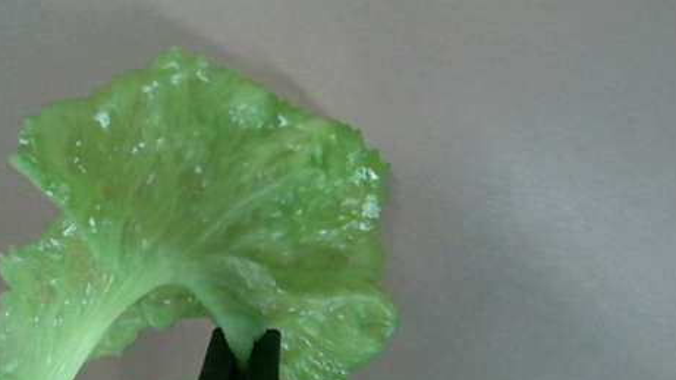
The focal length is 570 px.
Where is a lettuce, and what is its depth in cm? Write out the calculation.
Position in the image: (219, 203)
Endpoints: (27, 245), (378, 220)
Apparent span = sqrt((378 - 27)**2 + (245 - 220)**2) = 352 px
Actual span ~ 9.9 cm
Distance from the camera = focal length * actual span / apparent span = 570 * 9.9 / 352 = 16.0 cm
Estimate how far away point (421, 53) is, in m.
0.211
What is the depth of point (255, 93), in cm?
15.9
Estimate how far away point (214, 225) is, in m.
0.152
